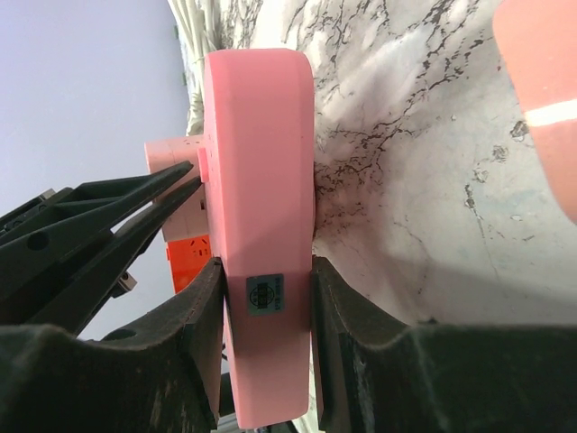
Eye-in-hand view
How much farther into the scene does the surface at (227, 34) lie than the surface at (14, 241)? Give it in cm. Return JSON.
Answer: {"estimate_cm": 17.6}
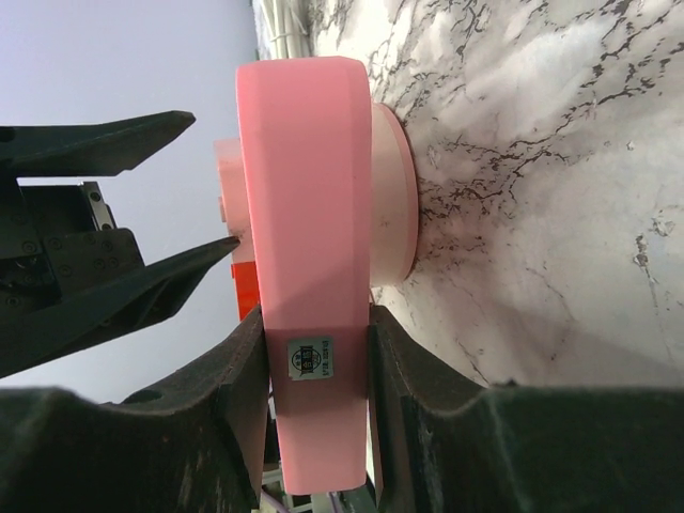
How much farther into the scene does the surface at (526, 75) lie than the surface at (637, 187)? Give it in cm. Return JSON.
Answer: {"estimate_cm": 2.7}
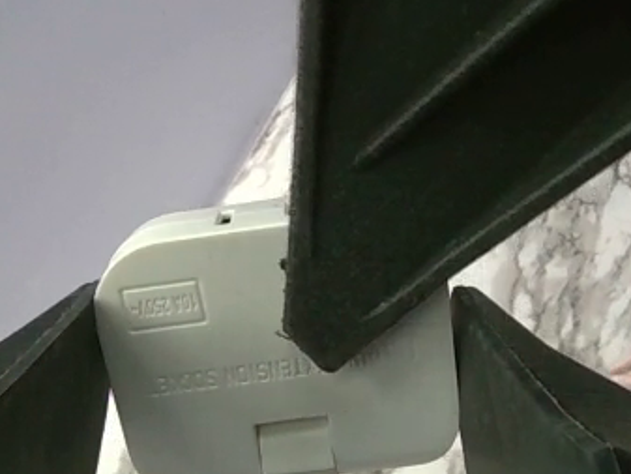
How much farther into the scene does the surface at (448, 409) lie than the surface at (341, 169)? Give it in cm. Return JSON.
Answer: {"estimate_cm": 2.1}
